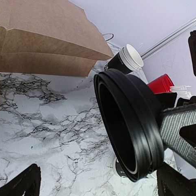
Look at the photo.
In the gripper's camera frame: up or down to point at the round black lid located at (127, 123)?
up
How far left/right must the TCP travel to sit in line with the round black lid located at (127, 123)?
right 0.014m
